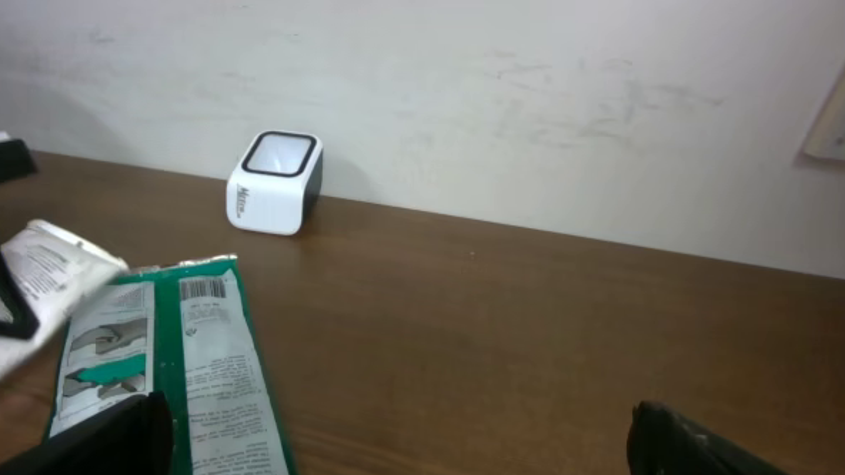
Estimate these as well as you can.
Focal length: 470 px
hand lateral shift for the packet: 4.7 inches left
